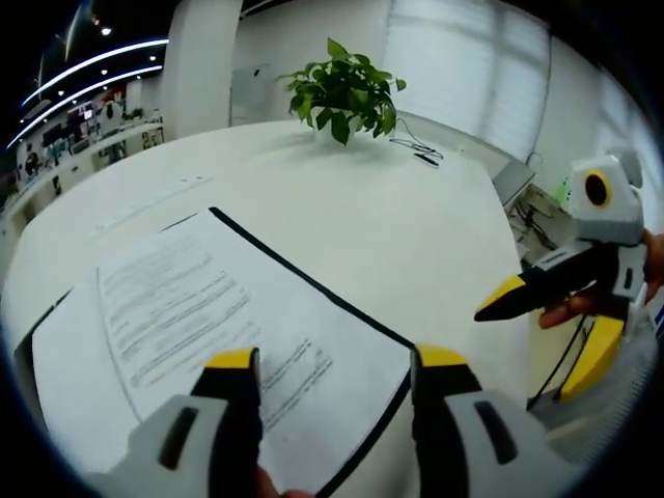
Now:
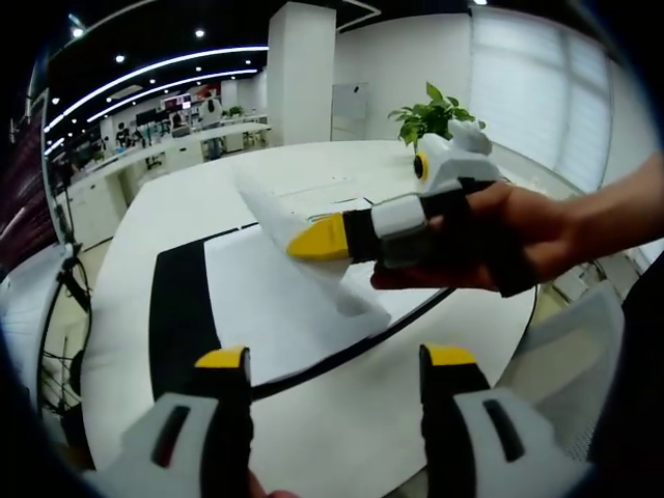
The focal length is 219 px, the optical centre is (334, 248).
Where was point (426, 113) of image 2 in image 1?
[325, 75]
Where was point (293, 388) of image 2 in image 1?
out of view
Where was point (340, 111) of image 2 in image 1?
[240, 99]
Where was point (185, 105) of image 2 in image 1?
[86, 115]
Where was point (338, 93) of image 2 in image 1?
[238, 80]
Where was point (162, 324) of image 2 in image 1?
out of view
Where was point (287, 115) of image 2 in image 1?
[181, 110]
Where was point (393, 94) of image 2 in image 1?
hidden
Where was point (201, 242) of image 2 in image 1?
out of view
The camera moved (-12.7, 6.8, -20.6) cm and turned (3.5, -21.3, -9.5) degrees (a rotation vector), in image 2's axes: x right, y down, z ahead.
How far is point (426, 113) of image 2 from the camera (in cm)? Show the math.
Same point in image 1: (325, 75)
Lens distortion: too large to triangulate
Depth ≈ 71.9 cm
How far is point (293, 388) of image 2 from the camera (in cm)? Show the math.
Same point in image 1: out of view, so can't triangulate
Depth ≈ 18.5 cm
